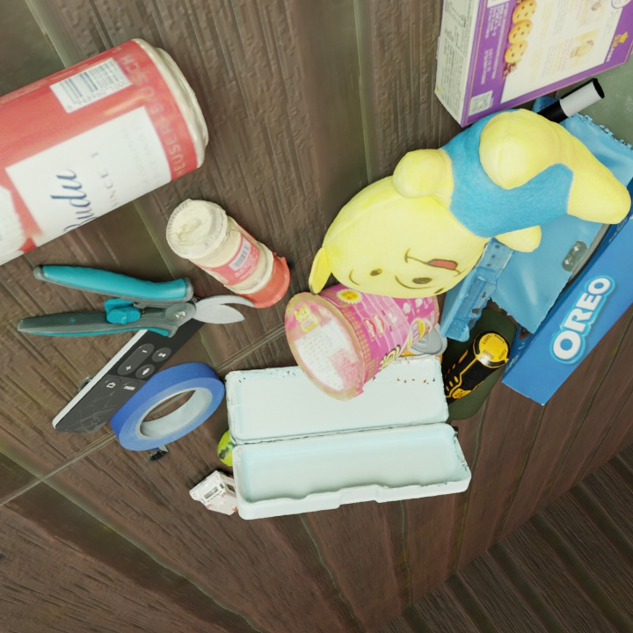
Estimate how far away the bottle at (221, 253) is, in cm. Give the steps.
Edge pixels: (171, 212), (287, 290)
True size ≈ 9.4 cm
Size in the image = √((287 − 171)² + (290 − 212)²) = 140 px
Focal length ≈ 810 px
Distance from the camera = focal length × true size / size in the image = 810 × 9.4 / 140 = 54.4 cm
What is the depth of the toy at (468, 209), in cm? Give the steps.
Edge pixels: (310, 290), (609, 170)
True size ≈ 23.9 cm
Size in the image = √((609 − 310)² + (290 − 170)²) = 322 px
Distance from the camera = focal length × true size / size in the image = 810 × 23.9 / 322 = 60.1 cm
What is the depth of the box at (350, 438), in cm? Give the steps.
Edge pixels: (231, 470), (459, 441)
True size ≈ 19.8 cm
Size in the image = √((459 − 231)² + (470 − 441)²) = 230 px
Distance from the camera = focal length × true size / size in the image = 810 × 19.8 / 230 = 69.7 cm
